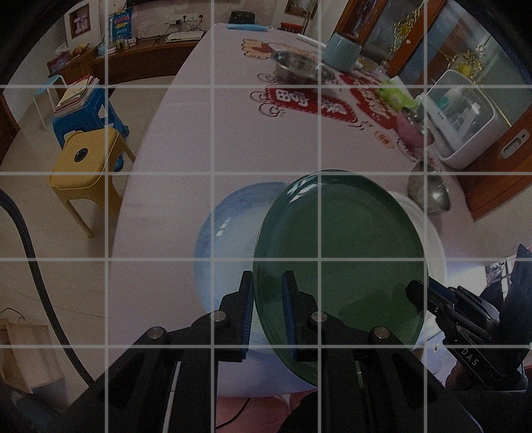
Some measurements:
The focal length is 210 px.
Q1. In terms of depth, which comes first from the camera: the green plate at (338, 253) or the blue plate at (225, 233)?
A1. The green plate.

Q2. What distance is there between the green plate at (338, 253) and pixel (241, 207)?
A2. About 0.115 meters.

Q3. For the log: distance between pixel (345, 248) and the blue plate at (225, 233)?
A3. About 0.126 meters.

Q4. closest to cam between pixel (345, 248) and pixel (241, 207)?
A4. Pixel (345, 248).

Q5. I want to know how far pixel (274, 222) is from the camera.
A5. About 0.140 meters.

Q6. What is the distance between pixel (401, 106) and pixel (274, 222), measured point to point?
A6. About 0.643 meters.

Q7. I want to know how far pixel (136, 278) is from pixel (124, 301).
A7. About 0.030 meters.

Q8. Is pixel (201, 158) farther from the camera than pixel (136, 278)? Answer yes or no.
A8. Yes.

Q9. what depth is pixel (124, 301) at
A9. About 0.167 meters.

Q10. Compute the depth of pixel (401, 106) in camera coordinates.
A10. About 0.456 meters.

